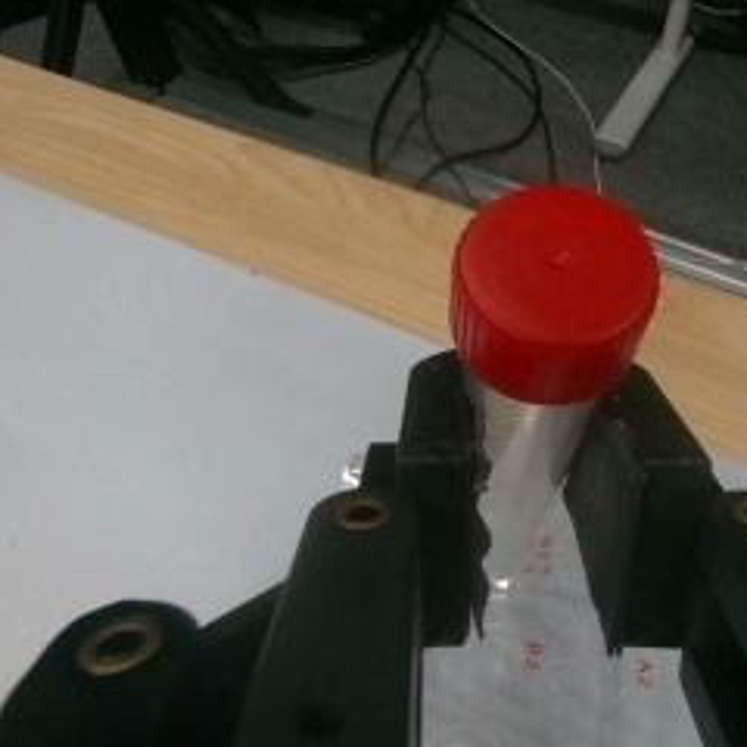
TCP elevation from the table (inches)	5
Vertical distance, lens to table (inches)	9
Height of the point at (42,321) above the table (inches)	0
